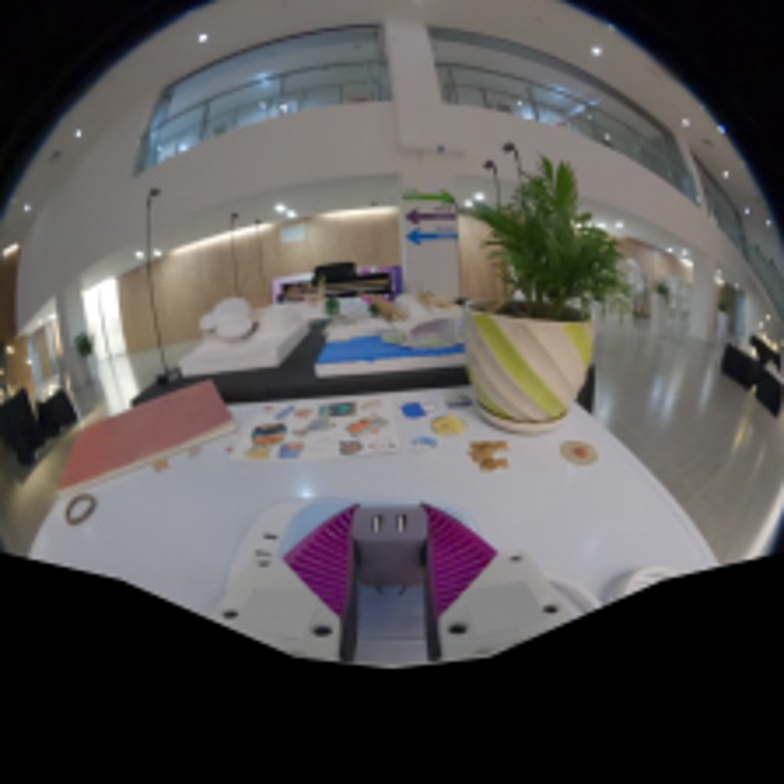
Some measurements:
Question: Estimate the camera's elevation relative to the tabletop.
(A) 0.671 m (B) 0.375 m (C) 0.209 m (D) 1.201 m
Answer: C

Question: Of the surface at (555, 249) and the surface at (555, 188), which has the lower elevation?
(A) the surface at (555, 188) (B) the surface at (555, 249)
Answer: B

